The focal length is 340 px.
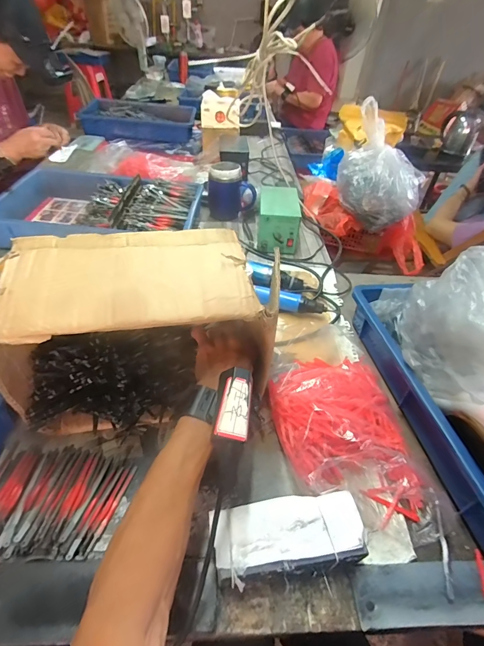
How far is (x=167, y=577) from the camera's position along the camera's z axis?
242mm

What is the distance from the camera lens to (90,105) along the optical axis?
4.668 feet

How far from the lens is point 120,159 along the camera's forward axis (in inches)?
38.88

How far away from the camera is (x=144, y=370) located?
45.0cm

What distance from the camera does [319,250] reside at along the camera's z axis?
0.830 m

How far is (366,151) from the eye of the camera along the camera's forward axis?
0.934 m

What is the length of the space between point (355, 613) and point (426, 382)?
10.89 inches

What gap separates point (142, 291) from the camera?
336mm

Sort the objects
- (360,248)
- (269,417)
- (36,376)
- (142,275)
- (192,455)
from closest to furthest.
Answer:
(192,455), (142,275), (36,376), (269,417), (360,248)

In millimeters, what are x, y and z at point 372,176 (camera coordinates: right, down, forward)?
(330, -370, 870)

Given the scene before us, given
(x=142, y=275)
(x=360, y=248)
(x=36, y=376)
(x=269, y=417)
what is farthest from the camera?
(x=360, y=248)

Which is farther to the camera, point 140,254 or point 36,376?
point 36,376

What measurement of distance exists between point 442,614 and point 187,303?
0.396 m

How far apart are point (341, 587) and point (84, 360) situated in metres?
0.384

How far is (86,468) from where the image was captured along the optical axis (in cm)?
41.8

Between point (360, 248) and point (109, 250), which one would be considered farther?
point (360, 248)

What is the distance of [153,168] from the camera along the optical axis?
0.979 m

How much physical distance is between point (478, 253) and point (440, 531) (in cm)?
32.9

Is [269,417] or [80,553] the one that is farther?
[269,417]

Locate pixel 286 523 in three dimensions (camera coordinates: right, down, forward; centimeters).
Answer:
(4.6, 20.6, 35.3)

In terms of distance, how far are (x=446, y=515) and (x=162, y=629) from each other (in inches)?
13.73

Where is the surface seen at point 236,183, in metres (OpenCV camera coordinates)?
(-0.015, -0.362, 0.890)

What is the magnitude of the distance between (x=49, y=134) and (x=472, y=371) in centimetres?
119.6
